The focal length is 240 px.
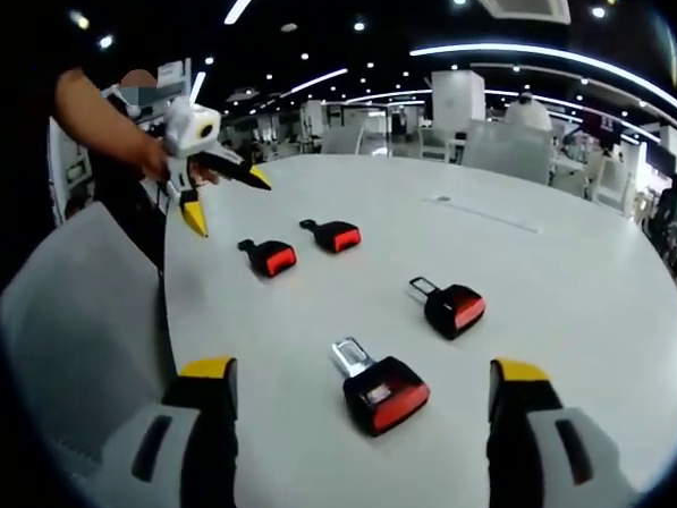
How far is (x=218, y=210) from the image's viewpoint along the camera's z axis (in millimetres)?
670

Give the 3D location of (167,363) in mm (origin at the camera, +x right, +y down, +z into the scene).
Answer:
(-203, 125, 205)

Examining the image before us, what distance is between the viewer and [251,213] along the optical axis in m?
0.58

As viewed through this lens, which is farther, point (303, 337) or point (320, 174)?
point (320, 174)

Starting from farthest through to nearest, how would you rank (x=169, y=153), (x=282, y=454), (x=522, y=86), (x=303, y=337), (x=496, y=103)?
(x=496, y=103) > (x=522, y=86) > (x=169, y=153) > (x=303, y=337) > (x=282, y=454)

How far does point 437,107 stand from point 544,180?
14.538 ft

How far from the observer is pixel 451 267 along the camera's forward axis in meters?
0.30

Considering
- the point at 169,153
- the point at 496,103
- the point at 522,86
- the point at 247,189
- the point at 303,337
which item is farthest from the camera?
the point at 496,103

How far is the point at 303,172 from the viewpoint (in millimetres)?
1033

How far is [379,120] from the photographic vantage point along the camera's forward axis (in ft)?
18.13

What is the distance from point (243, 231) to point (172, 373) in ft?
1.11

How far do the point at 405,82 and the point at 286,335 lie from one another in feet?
22.61

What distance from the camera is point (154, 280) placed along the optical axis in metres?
0.34

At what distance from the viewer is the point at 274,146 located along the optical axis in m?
5.64

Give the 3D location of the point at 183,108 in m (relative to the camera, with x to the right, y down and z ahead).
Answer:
(-0.215, -0.197, 0.229)

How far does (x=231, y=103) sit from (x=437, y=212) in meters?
7.11

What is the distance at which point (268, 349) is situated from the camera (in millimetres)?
211

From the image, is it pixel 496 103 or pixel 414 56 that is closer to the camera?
pixel 414 56

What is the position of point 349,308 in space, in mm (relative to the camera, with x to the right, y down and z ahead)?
(12, 59, 251)

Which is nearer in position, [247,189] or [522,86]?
[247,189]

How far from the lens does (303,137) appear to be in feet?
18.21

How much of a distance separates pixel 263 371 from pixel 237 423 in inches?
2.22

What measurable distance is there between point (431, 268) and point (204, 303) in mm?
307
